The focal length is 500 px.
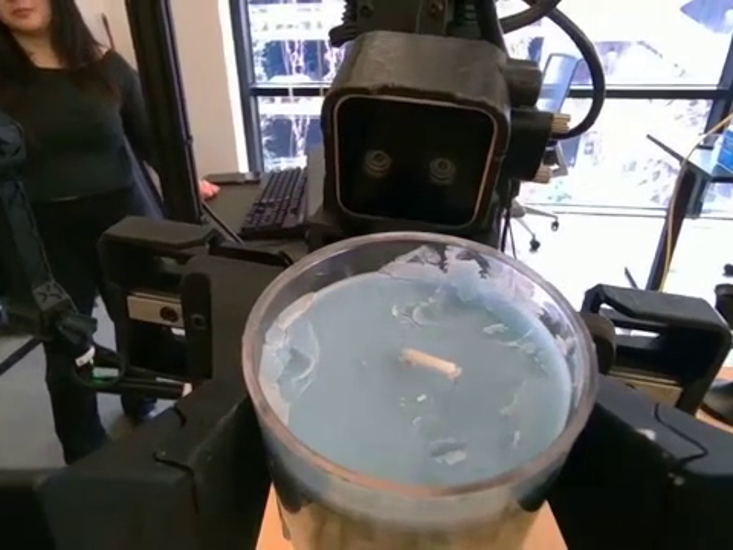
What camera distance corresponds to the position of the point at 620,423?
0.227ft

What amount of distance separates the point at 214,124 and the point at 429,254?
3.144 metres

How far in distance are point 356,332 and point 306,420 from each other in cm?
1.7

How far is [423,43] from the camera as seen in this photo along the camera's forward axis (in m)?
0.138

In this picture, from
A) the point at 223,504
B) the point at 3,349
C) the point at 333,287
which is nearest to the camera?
the point at 223,504

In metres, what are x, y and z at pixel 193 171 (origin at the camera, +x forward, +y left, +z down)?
(0.575, 0.204, -0.121)

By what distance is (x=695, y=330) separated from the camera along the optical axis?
15.1cm

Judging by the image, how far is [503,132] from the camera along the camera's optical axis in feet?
0.423

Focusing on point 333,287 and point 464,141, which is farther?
point 464,141

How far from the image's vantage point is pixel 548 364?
0.078m

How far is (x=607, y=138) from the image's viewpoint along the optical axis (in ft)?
10.312

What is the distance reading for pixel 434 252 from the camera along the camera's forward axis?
0.296 feet

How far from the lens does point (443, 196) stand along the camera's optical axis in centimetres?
14.3

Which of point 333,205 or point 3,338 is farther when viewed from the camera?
point 3,338

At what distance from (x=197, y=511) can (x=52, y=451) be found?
80.61 inches

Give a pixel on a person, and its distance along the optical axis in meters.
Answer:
(43, 138), 1.109 meters

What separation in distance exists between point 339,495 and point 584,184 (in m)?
3.595

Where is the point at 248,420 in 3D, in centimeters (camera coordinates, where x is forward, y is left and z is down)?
(7.6, 1.8, 2.3)
